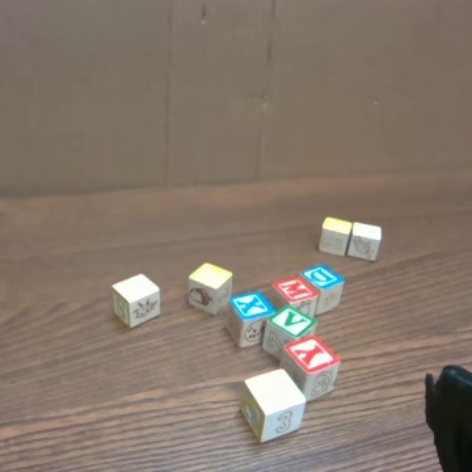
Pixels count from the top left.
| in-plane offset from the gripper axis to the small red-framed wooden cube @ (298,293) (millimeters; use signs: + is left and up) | (-79, -132) |
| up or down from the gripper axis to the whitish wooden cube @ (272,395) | down |
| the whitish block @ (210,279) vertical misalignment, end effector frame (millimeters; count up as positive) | -128 |
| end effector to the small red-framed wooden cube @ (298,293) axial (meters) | 0.24 |
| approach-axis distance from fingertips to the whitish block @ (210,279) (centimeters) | 25 |
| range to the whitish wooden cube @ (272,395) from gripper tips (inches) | 8 |
